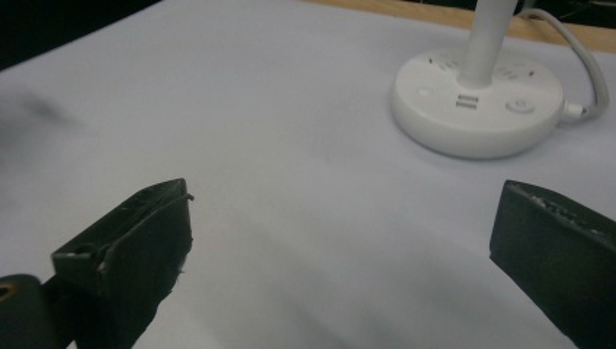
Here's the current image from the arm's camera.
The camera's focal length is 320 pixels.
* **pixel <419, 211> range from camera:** 20.2 cm.
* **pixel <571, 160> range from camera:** 21.3 cm.
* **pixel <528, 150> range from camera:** 22.4 cm.
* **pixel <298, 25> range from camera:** 40.8 cm.
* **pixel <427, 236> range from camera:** 18.9 cm.
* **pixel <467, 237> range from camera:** 18.6 cm.
